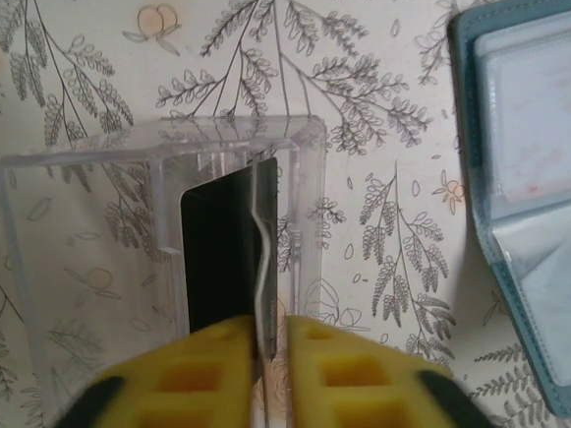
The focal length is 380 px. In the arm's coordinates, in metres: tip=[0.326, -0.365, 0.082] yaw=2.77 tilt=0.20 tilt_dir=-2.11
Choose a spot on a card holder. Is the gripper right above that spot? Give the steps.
Card holder: at (526, 172)
Going straight down, the gripper lands at: (264, 239)
Offset right in the picture ~ 0.099 m
Offset up in the picture ~ 0.026 m
Picture right, in the arm's axes = (cos(yaw), sin(yaw)) = (cos(2.77), sin(2.77)) = (-0.932, 0.363)
Picture up, in the arm's axes = (-sin(yaw), cos(yaw)) = (-0.363, -0.932)
Move = offset right * picture right + offset up * picture up = 0.099 * (-0.932, 0.363) + 0.026 * (-0.363, -0.932) = (-0.102, 0.012) m
Target = tip + move = (0.326, -0.365) + (-0.102, 0.012) = (0.224, -0.353) m
Length of the move = sqrt((-0.102)**2 + 0.012**2) = 0.103 m
Lined up (within 0.02 m)? 0.103 >= 0.02, so no
